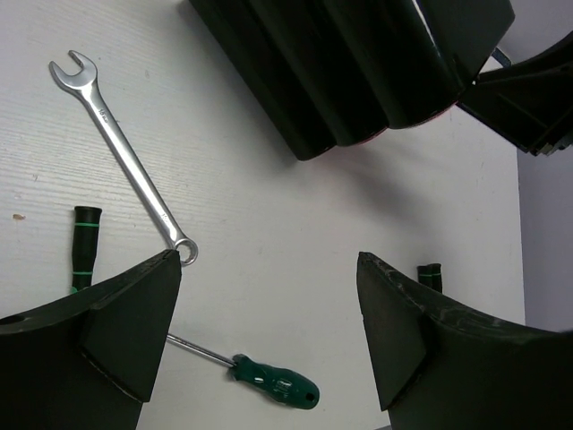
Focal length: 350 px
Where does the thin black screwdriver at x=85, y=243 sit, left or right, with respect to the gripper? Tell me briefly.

Should be left.

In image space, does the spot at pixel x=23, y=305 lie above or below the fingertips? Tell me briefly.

The spot at pixel x=23, y=305 appears below the fingertips in the photo.

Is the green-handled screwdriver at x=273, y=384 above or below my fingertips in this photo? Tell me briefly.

The green-handled screwdriver at x=273, y=384 appears below the fingertips in the photo.

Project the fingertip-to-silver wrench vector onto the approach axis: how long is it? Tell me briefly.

The silver wrench is 13.8 cm ahead.

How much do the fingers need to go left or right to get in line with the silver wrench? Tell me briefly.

12.0 cm to the left, more or less.

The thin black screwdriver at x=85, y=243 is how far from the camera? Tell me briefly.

Looks like 25.1 cm.

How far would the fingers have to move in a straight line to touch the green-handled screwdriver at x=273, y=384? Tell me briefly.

Around 21.9 cm, I'd say.

